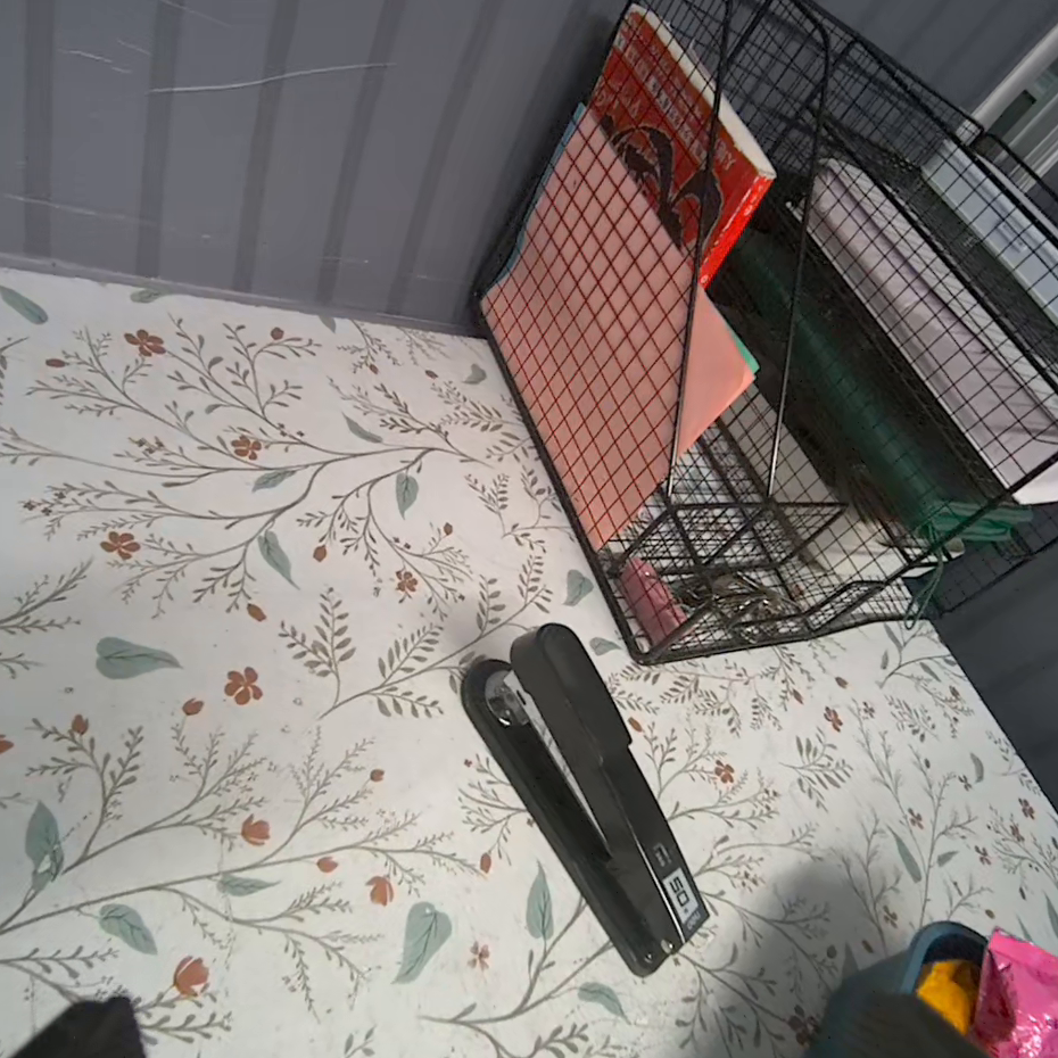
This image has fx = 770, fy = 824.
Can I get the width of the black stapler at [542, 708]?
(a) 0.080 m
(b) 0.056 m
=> (b)
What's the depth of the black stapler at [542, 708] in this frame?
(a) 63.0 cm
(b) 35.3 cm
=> (b)
